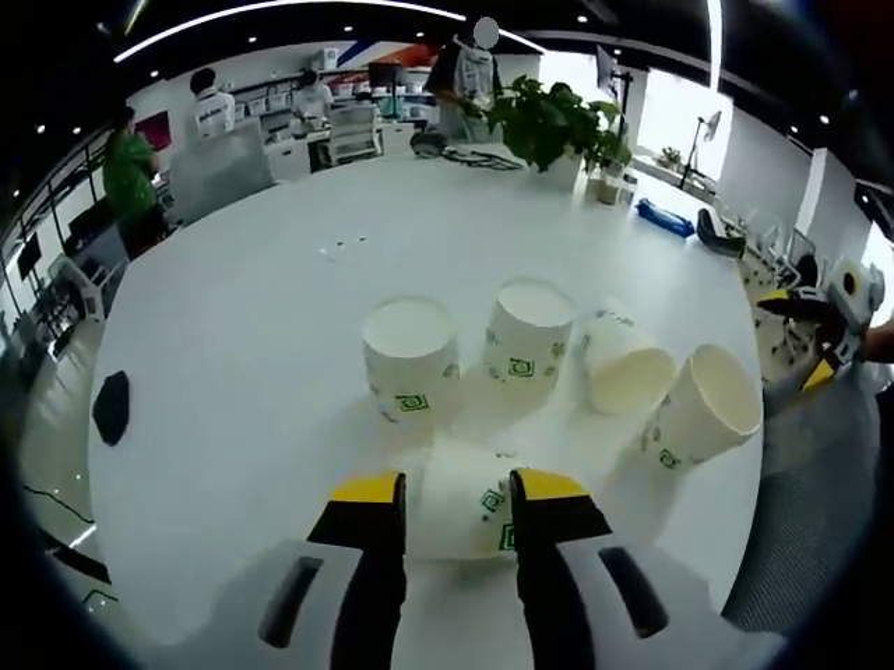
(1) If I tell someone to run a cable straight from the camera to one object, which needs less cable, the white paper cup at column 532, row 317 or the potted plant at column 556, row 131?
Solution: the white paper cup
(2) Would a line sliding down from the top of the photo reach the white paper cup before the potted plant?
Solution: no
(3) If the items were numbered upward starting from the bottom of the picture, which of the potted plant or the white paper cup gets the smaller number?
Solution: the white paper cup
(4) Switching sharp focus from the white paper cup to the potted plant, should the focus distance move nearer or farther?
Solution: farther
